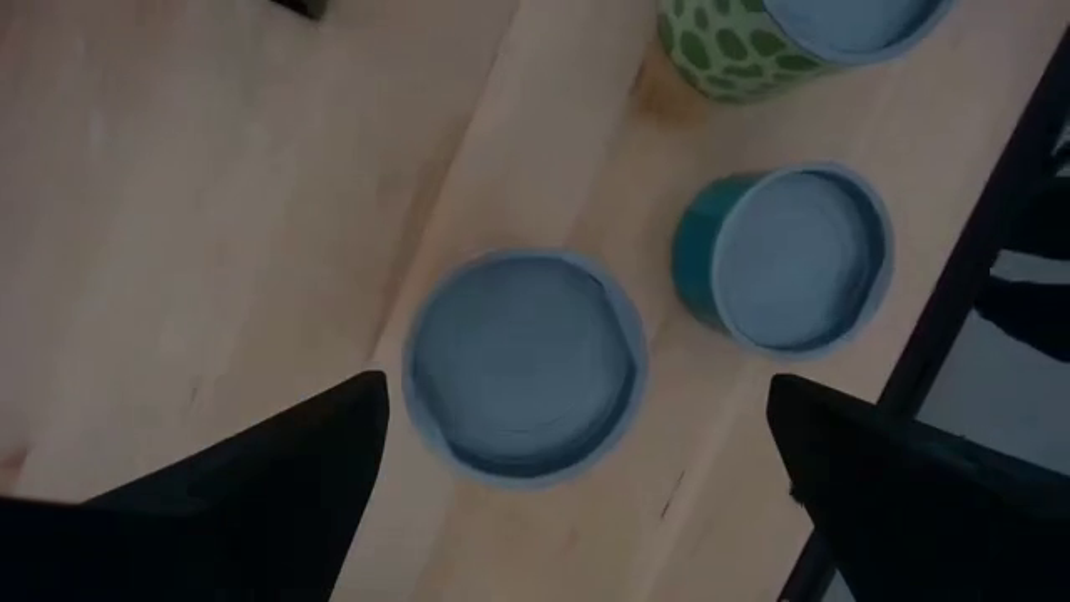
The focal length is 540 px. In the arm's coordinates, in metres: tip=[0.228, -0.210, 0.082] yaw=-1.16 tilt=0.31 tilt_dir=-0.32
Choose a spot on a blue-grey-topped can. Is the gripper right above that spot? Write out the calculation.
Blue-grey-topped can: pixel (525, 362)
Spot straight below the gripper: (545, 358)
Offset right in the picture ≈ -0.005 m
Offset up in the picture ≈ -0.001 m
Picture right, in the arm's axes = (cos(yaw), sin(yaw)) = (cos(-1.16), sin(-1.16)) = (0.399, -0.917)
Picture up, in the arm's axes = (-sin(yaw), cos(yaw)) = (0.917, 0.399)
Move = offset right * picture right + offset up * picture up = -0.005 * (0.399, -0.917) + (-0.001) * (0.917, 0.399) = (-0.003, 0.004) m
Target = tip + move = (0.228, -0.210) + (-0.003, 0.004) = (0.225, -0.206) m
Length of the move = sqrt((-0.003)^2 + 0.004^2) = 0.005 m
Lined up (within 0.02 m)? 0.005 < 0.02, so yes
